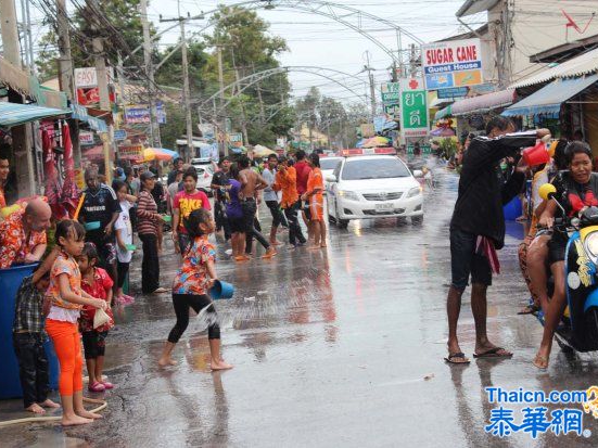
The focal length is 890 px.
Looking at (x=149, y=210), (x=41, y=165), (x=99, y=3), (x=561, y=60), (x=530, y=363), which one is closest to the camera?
(x=530, y=363)

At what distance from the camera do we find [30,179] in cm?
1451

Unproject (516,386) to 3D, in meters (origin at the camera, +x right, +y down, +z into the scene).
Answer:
(1.55, 1.16, 6.39)

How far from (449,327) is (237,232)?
30.0ft

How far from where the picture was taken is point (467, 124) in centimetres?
4757

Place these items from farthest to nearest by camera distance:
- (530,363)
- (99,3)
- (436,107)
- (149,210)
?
(436,107) → (99,3) → (149,210) → (530,363)

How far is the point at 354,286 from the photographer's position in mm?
11722

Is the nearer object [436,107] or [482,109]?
[482,109]

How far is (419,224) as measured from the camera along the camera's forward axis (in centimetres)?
2004

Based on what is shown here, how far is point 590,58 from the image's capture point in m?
18.9

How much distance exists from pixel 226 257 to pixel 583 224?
10871 mm

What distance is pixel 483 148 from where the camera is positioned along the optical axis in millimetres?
7111

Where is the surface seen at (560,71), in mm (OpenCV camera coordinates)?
(5599, -3276, 19159)

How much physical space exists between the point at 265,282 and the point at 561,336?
21.0 ft

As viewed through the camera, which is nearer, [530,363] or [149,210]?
[530,363]

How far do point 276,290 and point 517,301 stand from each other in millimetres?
3460

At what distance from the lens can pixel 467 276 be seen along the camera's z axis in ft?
23.9

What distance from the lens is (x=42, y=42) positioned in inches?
1848

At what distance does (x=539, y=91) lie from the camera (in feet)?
67.6

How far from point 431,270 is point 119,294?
438 centimetres

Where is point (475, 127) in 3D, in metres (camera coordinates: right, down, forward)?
(1.99, -1.09, 10.06)

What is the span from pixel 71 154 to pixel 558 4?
94.8 ft

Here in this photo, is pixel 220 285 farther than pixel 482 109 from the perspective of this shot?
No
